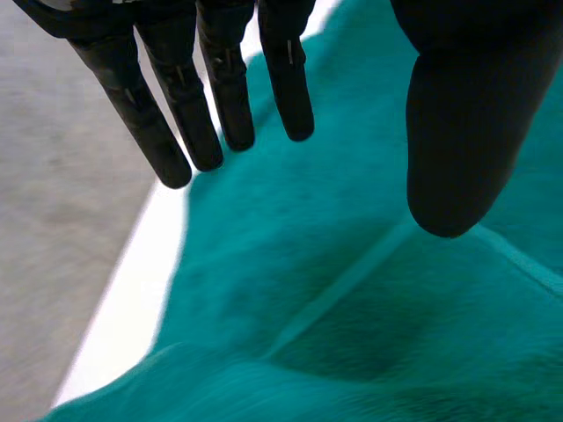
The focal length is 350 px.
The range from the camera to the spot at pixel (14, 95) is 19.7 inches.
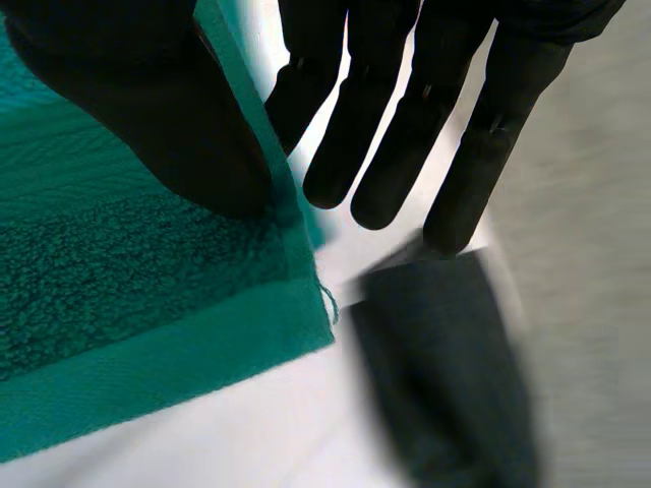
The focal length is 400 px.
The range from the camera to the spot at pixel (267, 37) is 16.8 inches.
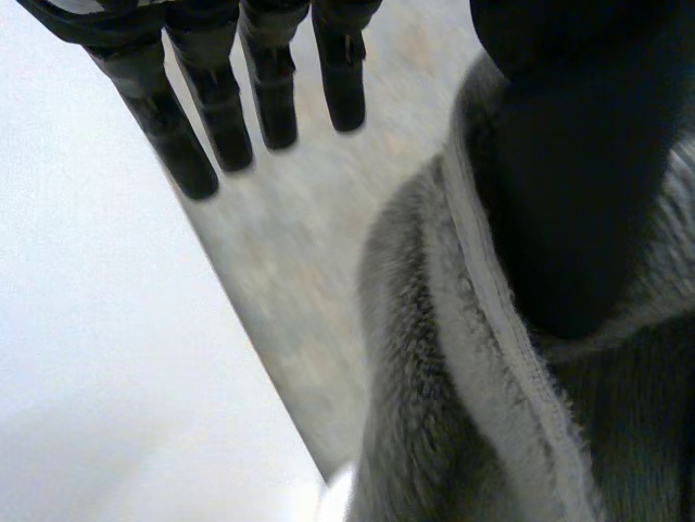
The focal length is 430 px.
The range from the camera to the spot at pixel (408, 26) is 17.9 inches.
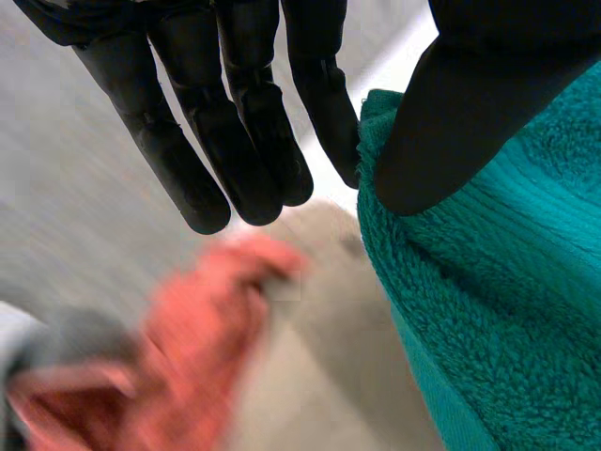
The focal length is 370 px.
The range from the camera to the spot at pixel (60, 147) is 20.5 inches.
